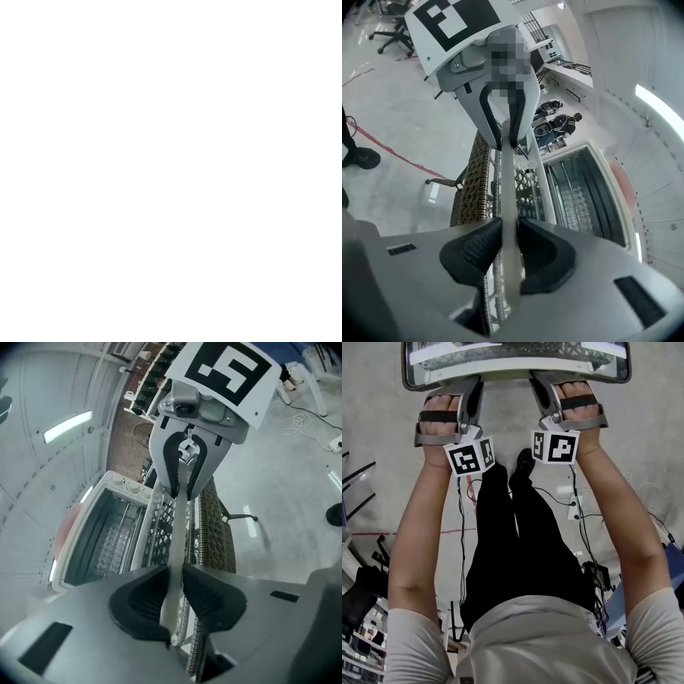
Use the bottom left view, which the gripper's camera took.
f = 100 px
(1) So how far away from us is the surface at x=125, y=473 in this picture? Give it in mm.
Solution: 4533 millimeters
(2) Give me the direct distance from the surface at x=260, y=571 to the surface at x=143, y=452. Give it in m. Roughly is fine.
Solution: 4.44 meters
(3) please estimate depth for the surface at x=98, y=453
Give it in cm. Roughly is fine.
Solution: 361 centimeters
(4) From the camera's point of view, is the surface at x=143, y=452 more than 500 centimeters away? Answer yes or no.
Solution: no
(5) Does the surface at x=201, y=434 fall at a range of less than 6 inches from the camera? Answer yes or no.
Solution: yes
